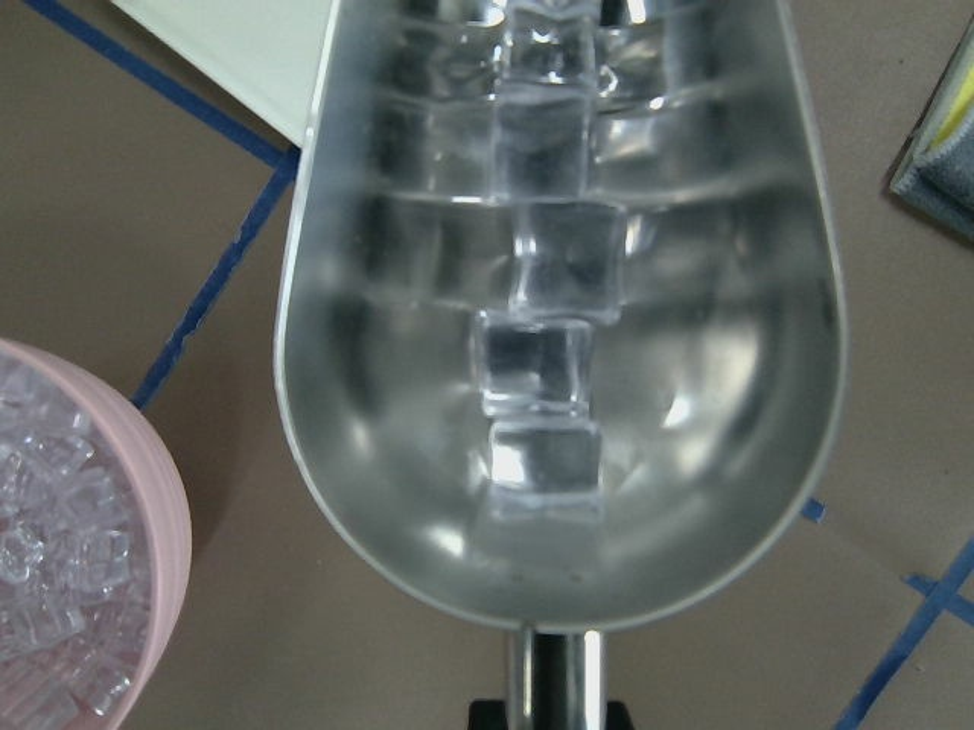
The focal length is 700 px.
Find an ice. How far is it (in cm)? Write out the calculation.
Pixel: (533, 361)
Opposite edges: (477, 364), (588, 364)
Span in the image = 588 - 477 = 111 px
Real span ≈ 1.9 cm
Depth = focal length · real span / span in the image = 700 · 1.9 / 111 = 12.0 cm
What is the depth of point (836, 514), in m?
0.353
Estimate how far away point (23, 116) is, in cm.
36.7
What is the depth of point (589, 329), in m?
0.123
